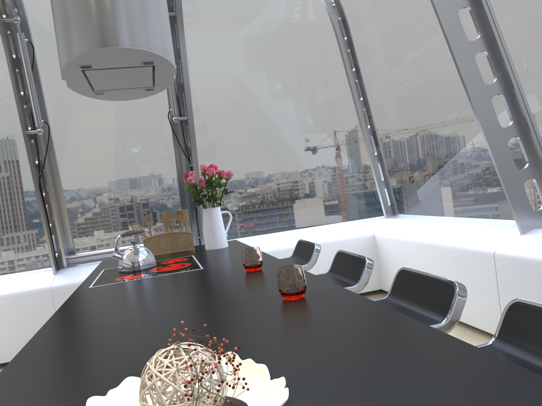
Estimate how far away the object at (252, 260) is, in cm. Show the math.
Endpoints: (252, 246), (252, 271)
Physical size: about 11.5 cm
Size in pixels = 271 - 246 = 25 px
Focal length: about 470 px
Depth = focal length * physical size / size in pixels = 470 * 11.5 / 25 = 216.2 cm
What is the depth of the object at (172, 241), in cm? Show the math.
Endpoints: (143, 245), (193, 237)
Physical size: about 36.6 cm
Size in pixels = sqrt((193 - 143)^2 + (245 - 237)^2) = 51 px
Depth = focal length * physical size / size in pixels = 470 * 36.6 / 51 = 337.3 cm
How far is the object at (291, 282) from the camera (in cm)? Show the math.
Endpoints: (291, 264), (291, 300)
Physical size: about 11.7 cm
Size in pixels = 300 - 264 = 36 px
Depth = focal length * physical size / size in pixels = 470 * 11.7 / 36 = 152.8 cm
